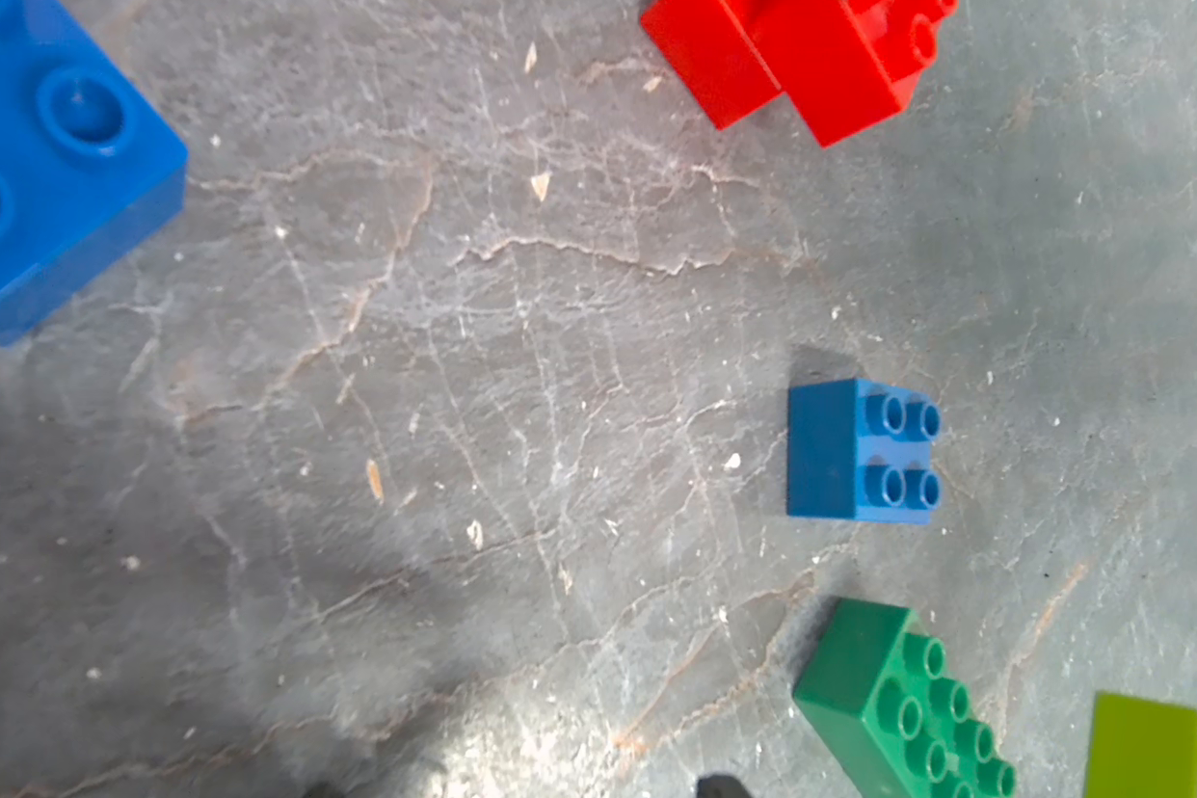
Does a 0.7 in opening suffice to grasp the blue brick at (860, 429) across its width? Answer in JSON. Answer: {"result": false}
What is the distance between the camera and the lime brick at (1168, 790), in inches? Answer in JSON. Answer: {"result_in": 5.9}
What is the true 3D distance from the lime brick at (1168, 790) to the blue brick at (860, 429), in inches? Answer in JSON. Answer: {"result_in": 4.2}
